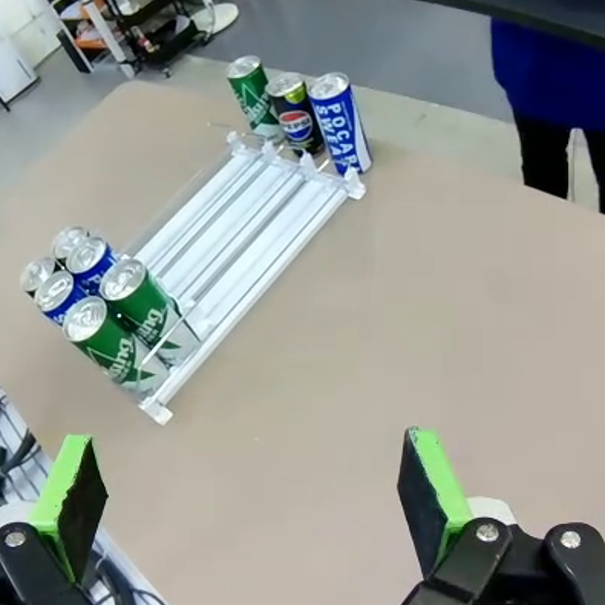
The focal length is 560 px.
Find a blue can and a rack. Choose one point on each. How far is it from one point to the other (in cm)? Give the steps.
Blue can: at (94, 258), depth ≈ 57.8 cm
Rack: at (250, 216), depth ≈ 73.0 cm
Gap in the image plane ≈ 17.4 cm
Depth gap = 73.0 − 57.8 = 15.2 cm
Straight-line distance = √(gap in the image plane² + depth gap²) = √(17.4² + 15.2²) = 23.1 cm
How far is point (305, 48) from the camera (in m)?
2.679
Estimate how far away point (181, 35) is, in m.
3.044
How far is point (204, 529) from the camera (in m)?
0.495
